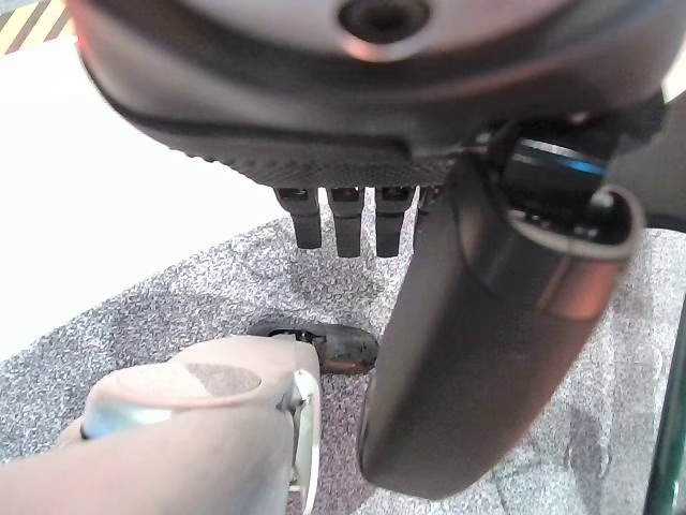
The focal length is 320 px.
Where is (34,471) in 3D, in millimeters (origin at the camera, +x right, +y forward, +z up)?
(-83, 79, -51)

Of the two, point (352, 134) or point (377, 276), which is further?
point (377, 276)

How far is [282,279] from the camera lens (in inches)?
17.95

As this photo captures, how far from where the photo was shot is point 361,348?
440mm

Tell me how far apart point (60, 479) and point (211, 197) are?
0.428 metres

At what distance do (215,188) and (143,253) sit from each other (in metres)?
0.130

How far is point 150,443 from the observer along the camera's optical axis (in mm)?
109

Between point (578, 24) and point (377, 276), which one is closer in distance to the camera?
point (578, 24)

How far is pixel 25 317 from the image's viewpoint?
1.318 ft

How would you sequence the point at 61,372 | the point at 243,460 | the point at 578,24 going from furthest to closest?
the point at 61,372
the point at 243,460
the point at 578,24

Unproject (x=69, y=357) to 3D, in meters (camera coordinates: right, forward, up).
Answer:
(-0.368, 0.404, -0.112)

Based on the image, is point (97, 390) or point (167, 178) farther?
point (167, 178)

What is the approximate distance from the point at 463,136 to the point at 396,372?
0.160ft

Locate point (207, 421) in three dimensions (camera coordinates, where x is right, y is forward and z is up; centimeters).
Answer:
(-6.6, 13.7, -6.5)

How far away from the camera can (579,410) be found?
482 mm

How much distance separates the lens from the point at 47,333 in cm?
40.4

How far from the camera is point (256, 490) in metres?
0.132

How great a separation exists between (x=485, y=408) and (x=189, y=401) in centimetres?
14.2

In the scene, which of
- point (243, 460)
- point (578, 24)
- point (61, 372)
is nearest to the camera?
point (578, 24)

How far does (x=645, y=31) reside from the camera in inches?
1.62

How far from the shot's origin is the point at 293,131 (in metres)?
0.057

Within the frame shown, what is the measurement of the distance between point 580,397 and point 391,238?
1.558 ft

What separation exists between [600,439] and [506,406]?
0.579 metres
